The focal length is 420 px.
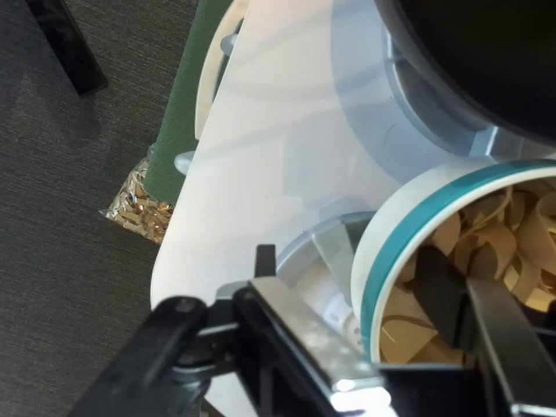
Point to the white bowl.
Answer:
(381,255)

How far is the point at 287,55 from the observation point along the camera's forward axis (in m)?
0.21

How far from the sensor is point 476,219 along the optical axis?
172 millimetres

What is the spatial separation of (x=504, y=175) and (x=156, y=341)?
121 millimetres

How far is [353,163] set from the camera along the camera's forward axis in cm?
22.3

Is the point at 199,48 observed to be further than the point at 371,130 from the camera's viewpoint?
Yes

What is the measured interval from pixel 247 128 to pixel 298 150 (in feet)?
0.09

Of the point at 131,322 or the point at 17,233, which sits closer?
the point at 17,233

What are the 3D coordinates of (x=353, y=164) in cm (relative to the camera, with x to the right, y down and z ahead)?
(3.9, -2.3, 22.3)

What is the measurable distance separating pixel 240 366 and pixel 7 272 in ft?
3.91

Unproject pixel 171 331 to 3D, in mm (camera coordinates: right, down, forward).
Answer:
(-24, 28, 96)

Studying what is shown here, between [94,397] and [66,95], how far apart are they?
1.06m

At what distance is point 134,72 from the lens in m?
0.99

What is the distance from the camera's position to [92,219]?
106.8cm

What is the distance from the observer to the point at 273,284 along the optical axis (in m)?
0.12

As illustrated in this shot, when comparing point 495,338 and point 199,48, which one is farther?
point 199,48

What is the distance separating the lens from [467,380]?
0.09 meters

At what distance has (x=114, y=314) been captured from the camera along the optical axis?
1.14m
